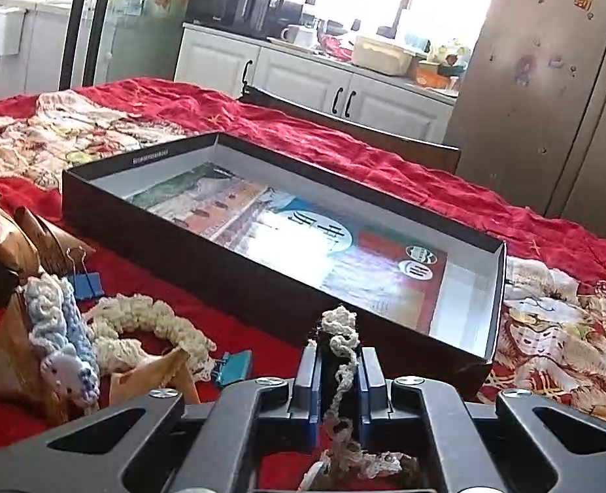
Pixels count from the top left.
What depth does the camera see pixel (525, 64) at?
Around 130.2 centimeters.

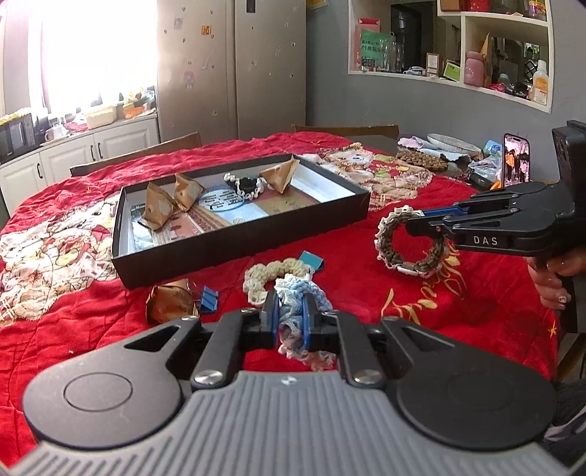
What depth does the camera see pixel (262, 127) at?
Around 157.3 centimeters.

